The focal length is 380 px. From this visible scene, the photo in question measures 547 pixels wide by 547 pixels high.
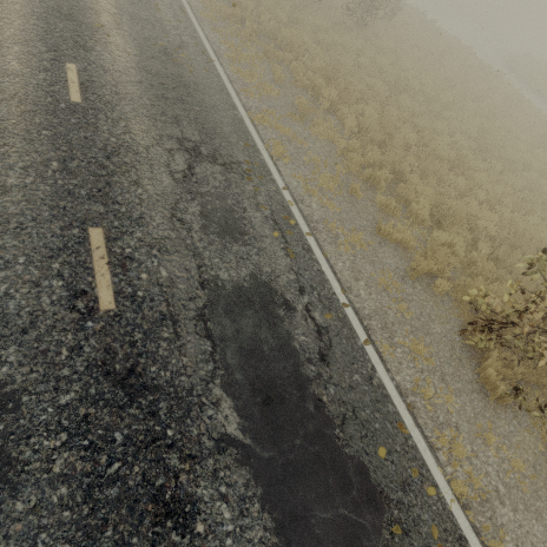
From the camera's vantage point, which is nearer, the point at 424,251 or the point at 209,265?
the point at 209,265

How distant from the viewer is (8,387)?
4.14 m

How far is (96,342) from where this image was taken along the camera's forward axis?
4.70m

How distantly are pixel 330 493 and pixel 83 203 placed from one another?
5.45 metres

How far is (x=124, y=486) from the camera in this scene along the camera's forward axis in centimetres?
374

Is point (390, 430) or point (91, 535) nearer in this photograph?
point (91, 535)

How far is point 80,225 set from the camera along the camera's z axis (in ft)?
19.3

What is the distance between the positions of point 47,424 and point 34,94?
6425 millimetres

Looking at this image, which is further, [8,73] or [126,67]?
[126,67]

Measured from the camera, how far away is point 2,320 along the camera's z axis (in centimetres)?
462

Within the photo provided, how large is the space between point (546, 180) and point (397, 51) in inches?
348

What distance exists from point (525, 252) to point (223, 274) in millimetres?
8121

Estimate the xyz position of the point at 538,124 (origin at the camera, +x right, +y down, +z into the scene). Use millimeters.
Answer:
(13425, -7489, 18572)

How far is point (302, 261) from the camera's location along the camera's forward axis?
6847mm

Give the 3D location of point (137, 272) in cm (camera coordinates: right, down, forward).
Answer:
(-189, 2, 557)

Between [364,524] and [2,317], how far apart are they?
4.81m

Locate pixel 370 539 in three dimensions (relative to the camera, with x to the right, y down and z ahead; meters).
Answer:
(1.11, 3.02, 3.95)

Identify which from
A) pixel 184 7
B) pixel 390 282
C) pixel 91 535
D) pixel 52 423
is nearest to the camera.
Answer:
pixel 91 535

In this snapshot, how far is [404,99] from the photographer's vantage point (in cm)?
1415

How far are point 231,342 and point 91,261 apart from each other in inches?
87.9

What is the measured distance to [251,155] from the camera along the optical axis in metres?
8.73

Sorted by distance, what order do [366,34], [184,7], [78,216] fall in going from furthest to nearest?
[366,34], [184,7], [78,216]

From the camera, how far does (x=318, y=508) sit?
4.03m
